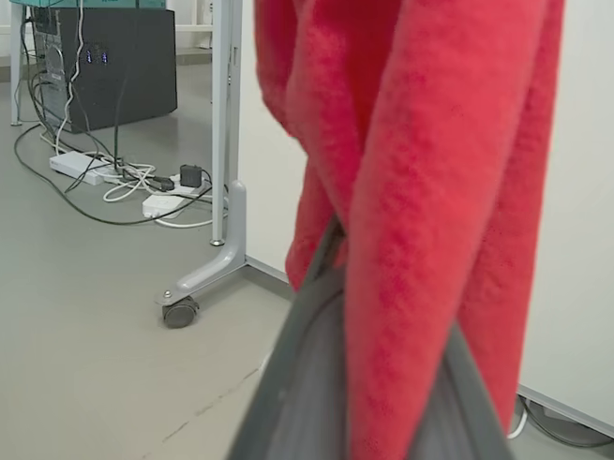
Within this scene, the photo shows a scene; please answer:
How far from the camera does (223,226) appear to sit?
4.071 feet

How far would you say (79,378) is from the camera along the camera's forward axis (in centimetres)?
82.6

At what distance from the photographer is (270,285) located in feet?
3.519

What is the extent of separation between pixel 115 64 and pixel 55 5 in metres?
0.331

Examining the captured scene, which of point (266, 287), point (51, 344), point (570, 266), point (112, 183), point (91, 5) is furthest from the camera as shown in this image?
point (91, 5)

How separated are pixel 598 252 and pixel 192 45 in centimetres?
311.3

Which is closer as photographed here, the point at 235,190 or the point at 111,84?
the point at 235,190

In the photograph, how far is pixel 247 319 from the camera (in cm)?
96.9

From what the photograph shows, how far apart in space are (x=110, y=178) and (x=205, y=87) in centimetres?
149.2

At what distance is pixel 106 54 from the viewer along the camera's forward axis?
5.866ft

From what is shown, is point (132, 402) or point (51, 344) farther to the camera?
point (51, 344)

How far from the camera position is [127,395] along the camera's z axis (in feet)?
2.624

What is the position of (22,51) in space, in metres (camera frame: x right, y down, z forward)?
(-1.018, -0.645, 1.723)

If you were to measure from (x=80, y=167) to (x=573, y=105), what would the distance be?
141.3 cm

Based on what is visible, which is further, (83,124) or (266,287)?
(83,124)

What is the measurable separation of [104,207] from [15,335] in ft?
1.672

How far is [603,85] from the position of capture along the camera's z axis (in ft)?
1.659

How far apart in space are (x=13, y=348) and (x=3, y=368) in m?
0.047

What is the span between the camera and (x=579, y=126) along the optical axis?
0.539 meters

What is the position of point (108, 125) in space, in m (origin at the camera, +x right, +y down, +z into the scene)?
(-0.798, -0.427, 1.942)

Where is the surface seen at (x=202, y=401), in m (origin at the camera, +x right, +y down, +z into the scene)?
(-0.164, 0.273, 0.791)

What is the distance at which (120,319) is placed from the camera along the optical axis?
0.959 meters

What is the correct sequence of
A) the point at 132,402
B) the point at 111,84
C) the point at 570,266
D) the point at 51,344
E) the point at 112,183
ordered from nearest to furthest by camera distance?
the point at 570,266 → the point at 132,402 → the point at 51,344 → the point at 112,183 → the point at 111,84
